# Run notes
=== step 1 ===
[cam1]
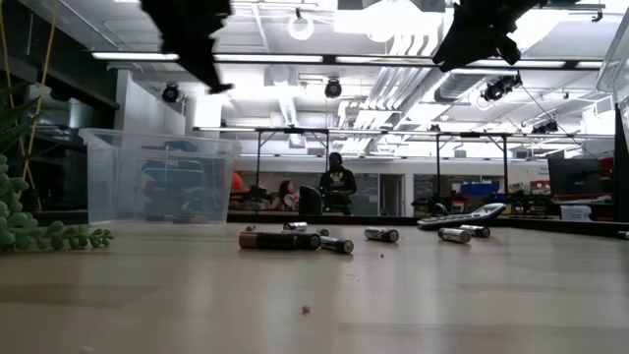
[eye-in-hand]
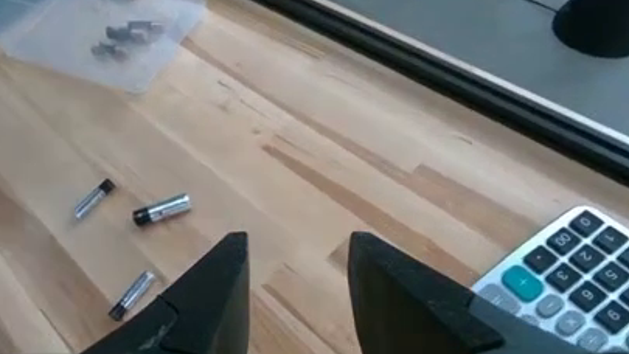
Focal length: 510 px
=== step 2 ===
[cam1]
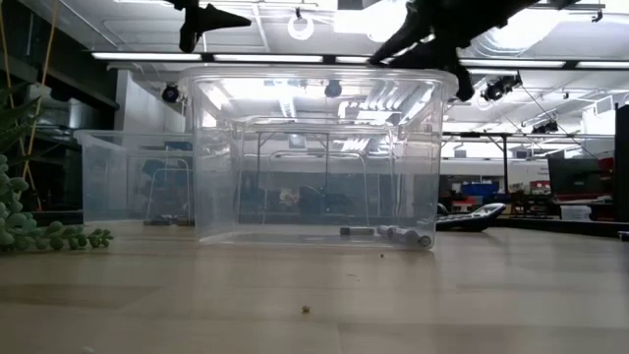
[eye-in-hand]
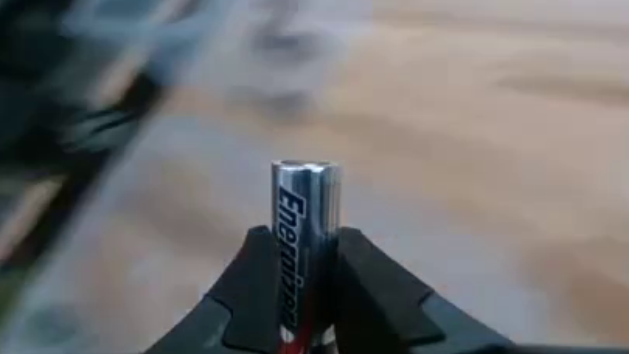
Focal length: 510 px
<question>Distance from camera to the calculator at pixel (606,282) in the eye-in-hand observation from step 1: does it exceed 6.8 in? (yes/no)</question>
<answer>Yes</answer>
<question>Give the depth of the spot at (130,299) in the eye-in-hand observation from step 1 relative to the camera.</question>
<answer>15 in</answer>
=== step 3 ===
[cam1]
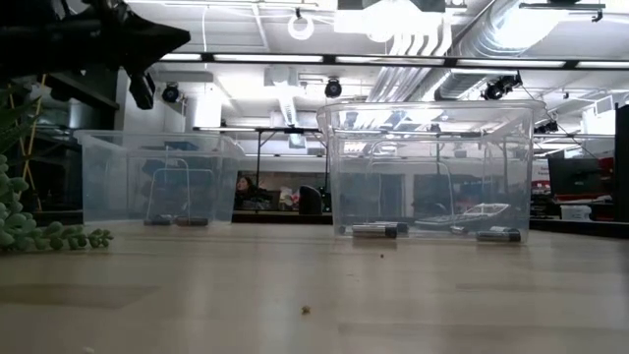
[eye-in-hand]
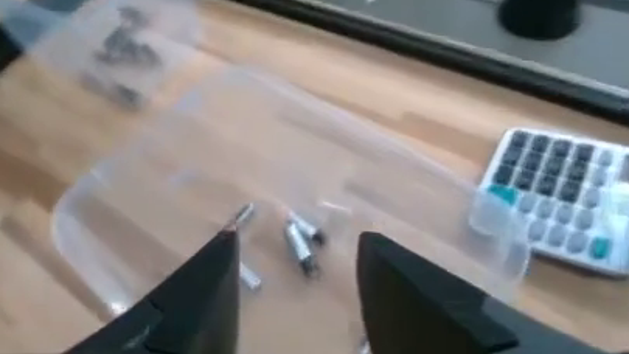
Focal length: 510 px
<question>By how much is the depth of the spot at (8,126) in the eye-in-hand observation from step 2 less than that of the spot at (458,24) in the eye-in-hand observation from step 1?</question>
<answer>49 in</answer>
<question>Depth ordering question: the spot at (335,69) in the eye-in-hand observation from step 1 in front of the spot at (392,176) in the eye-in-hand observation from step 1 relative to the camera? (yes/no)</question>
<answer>No</answer>
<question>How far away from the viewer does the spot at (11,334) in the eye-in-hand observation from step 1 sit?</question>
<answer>14 in</answer>
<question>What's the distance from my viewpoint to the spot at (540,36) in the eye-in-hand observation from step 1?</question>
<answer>66 in</answer>
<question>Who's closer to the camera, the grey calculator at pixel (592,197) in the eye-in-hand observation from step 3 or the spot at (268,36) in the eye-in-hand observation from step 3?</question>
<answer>The grey calculator at pixel (592,197) in the eye-in-hand observation from step 3</answer>
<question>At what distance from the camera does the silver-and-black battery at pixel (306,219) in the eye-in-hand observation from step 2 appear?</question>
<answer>4 in</answer>
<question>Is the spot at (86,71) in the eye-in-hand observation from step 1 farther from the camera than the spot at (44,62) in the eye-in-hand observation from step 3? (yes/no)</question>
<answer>No</answer>
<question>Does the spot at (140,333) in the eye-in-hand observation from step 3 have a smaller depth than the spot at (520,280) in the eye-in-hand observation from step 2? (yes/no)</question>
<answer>Yes</answer>
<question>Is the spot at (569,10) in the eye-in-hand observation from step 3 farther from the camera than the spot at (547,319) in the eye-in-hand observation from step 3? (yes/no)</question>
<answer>Yes</answer>
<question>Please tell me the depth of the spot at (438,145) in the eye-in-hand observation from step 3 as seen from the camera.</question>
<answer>20 in</answer>
